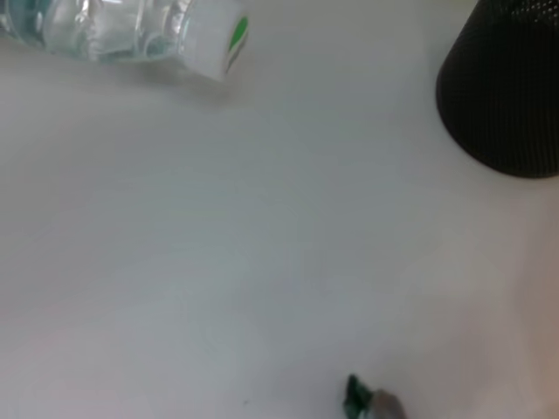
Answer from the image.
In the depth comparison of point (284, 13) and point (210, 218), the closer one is point (210, 218).
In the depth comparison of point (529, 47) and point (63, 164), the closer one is point (529, 47).
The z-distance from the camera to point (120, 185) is 9 inches.
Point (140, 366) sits 8 inches from the camera.
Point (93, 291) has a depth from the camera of 9 inches.
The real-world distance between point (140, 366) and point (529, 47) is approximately 7 inches.
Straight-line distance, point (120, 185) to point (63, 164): 1 inch.
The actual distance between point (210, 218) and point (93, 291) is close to 2 inches.
